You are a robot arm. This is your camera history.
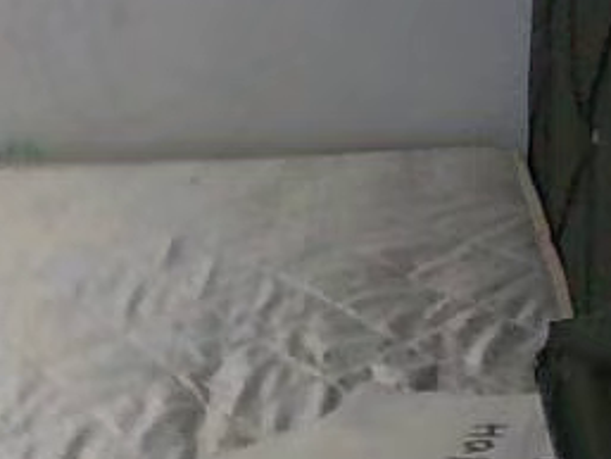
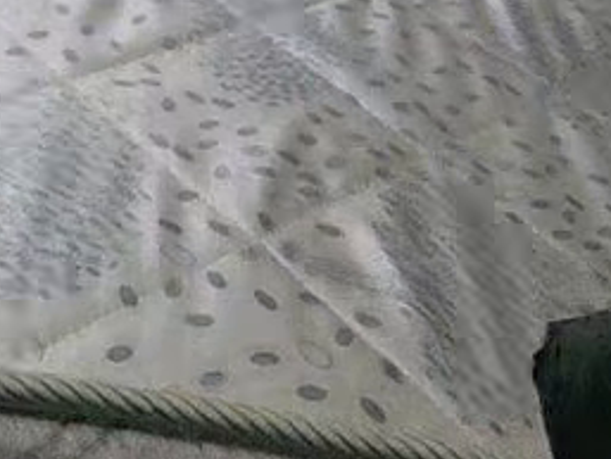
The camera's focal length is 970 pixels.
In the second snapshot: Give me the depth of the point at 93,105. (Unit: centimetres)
Around 33.7 cm.

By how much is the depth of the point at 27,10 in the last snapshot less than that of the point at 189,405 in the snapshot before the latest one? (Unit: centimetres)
44.0 cm.

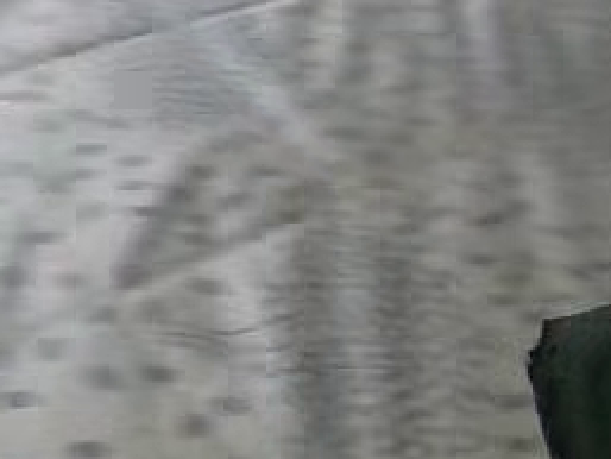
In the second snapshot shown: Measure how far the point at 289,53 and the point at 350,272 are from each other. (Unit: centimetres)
Around 12.5 cm.

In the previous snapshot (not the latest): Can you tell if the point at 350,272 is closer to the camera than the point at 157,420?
No.

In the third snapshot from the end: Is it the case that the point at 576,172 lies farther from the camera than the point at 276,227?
No.

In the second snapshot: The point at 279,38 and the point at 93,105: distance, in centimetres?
Around 10.1 cm.

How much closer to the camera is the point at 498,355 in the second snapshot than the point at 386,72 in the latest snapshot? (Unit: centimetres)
7.0 cm.

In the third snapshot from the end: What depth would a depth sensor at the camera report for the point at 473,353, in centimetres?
Around 85.7 cm.

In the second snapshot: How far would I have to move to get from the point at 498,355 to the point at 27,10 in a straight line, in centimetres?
Around 21.6 cm.

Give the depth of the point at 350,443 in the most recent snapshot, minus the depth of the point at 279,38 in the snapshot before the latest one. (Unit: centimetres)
-16.0 cm.

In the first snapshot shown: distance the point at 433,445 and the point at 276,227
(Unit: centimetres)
Around 61.4 cm.

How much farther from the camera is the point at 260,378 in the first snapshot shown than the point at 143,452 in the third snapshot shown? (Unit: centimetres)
61.2 cm.

